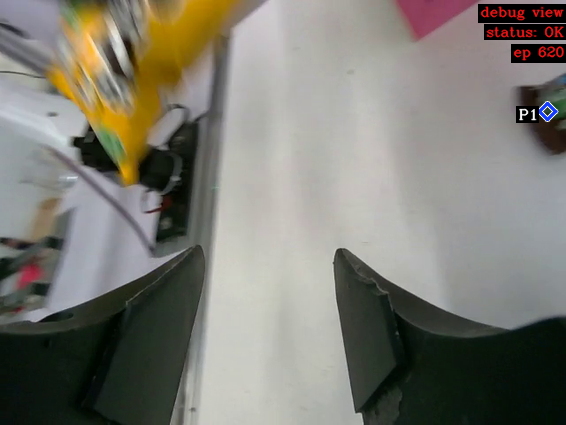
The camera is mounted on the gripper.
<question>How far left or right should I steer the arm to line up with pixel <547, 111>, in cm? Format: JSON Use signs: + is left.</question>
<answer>{"left_cm": -17.9}</answer>
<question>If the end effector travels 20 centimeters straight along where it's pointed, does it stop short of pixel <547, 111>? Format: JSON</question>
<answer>{"estimate": false}</answer>
